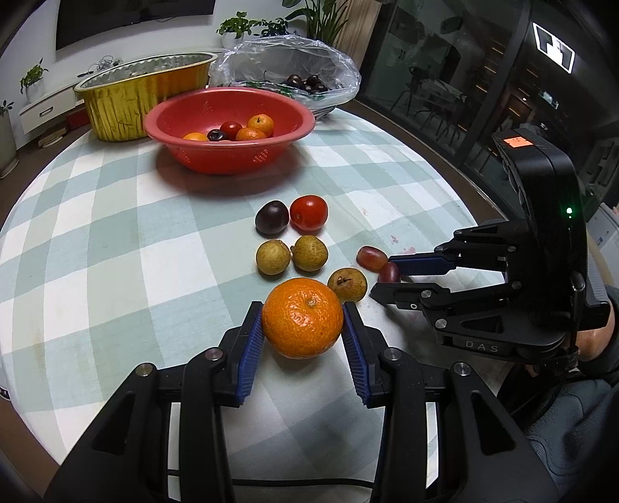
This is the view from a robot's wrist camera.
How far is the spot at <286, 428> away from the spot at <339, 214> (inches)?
7.7

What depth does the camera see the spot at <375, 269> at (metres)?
0.198

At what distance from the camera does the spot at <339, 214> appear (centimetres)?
23.8

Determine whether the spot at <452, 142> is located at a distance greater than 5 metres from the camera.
nope

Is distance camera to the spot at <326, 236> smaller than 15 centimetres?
nope

